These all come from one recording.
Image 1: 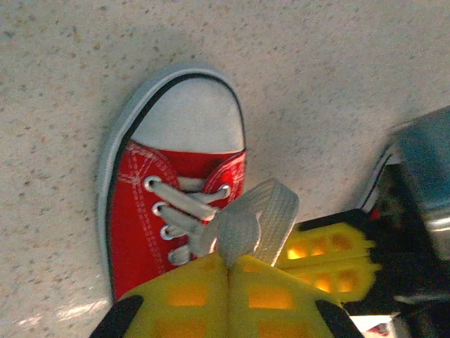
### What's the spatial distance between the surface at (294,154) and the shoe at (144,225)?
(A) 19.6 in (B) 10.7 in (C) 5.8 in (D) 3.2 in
(C)

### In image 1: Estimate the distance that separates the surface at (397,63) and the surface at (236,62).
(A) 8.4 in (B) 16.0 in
(A)

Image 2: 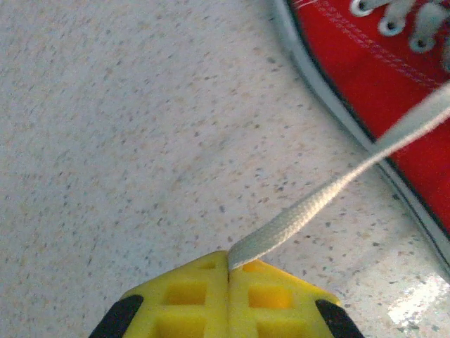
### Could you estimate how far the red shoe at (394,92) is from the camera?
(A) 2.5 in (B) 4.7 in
(B)

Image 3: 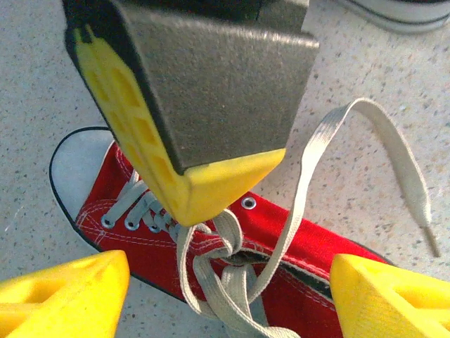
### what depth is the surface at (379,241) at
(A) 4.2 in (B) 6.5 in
(B)

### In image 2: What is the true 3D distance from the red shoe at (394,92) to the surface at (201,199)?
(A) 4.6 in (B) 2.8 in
(A)

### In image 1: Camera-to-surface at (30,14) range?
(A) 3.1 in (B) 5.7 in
(B)

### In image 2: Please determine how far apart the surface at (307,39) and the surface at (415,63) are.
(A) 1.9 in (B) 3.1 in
(A)

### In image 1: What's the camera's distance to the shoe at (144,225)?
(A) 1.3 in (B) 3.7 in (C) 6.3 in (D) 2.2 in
(C)

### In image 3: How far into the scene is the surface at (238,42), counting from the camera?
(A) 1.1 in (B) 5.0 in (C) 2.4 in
(C)

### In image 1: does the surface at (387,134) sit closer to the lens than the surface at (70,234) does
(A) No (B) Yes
(A)

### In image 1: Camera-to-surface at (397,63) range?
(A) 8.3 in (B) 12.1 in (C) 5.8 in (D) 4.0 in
(B)

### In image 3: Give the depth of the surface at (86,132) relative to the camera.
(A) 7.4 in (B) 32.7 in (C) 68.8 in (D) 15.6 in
(A)

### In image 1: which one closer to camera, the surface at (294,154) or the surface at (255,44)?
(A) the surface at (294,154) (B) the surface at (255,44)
(B)

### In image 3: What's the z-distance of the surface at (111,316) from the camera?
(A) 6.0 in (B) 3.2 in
(B)

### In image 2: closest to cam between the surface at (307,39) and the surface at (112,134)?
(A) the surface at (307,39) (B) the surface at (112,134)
(A)

